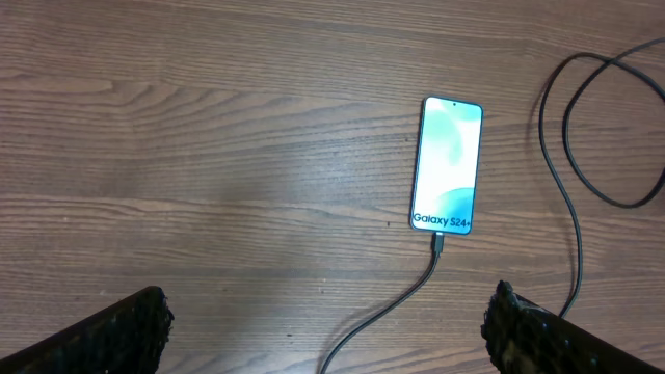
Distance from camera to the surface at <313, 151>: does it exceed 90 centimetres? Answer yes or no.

No

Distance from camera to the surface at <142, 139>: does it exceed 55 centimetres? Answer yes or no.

No

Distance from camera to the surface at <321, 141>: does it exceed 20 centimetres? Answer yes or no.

Yes

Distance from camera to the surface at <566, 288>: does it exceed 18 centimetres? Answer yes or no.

Yes

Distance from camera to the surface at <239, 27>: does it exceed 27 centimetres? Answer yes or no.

Yes

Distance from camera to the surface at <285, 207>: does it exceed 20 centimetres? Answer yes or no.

Yes

